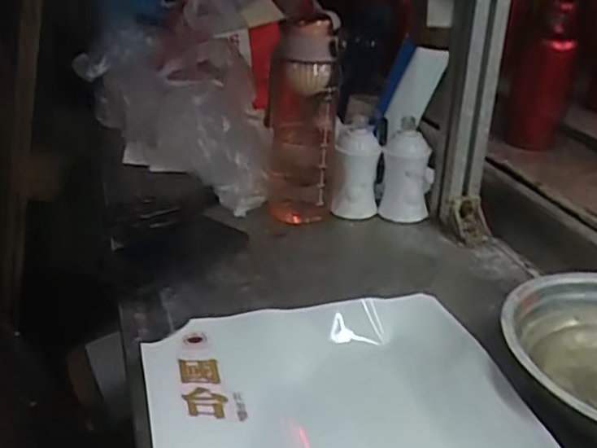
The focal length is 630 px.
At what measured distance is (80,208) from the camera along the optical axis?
3.449 ft

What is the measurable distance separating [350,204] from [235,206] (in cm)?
13.9

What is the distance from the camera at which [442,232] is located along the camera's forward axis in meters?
0.737

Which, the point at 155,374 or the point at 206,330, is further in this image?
the point at 206,330

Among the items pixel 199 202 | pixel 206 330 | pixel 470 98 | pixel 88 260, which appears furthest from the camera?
pixel 88 260

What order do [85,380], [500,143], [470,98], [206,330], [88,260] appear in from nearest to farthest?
[206,330]
[470,98]
[500,143]
[88,260]
[85,380]

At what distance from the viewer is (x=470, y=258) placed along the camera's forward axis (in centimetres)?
68.7

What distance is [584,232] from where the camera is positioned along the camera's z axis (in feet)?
2.212

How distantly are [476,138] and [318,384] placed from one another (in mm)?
363

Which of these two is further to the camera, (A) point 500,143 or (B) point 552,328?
(A) point 500,143

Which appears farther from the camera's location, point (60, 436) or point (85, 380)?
point (85, 380)

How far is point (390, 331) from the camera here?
54.1 centimetres

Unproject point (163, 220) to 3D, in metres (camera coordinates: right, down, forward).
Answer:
(-0.155, -0.004, 0.725)

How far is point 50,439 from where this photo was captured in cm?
72.2

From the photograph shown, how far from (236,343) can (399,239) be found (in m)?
0.281

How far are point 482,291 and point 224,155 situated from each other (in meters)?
0.364

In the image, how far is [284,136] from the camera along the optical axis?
29.89 inches

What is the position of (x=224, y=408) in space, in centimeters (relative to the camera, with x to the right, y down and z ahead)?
(-5.4, 13.5, 45.9)

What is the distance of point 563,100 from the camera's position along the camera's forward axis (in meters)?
0.962

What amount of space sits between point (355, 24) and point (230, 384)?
0.741 m

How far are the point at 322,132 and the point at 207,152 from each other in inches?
6.43

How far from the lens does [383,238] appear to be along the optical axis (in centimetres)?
72.9

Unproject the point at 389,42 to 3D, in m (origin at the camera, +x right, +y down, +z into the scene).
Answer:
(0.150, -0.300, 1.041)
